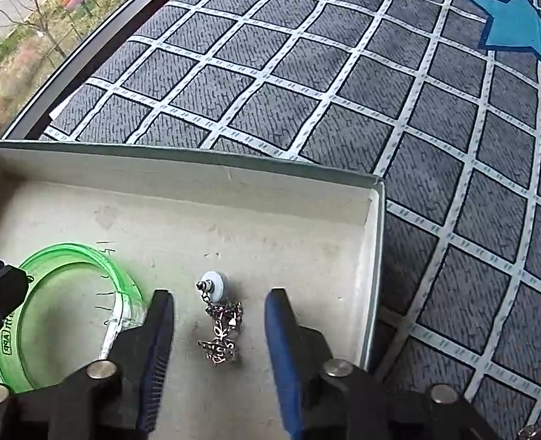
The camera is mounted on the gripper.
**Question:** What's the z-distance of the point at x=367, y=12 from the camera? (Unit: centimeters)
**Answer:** about 20.5 cm

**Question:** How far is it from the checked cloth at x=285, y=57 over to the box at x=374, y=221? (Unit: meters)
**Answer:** about 0.120 m

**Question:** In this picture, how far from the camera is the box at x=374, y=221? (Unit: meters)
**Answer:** about 0.120 m

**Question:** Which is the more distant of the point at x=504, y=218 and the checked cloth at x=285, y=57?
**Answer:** the checked cloth at x=285, y=57

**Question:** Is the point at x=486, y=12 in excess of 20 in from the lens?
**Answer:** no

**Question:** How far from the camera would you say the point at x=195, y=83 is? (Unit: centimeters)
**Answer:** about 19.0 cm

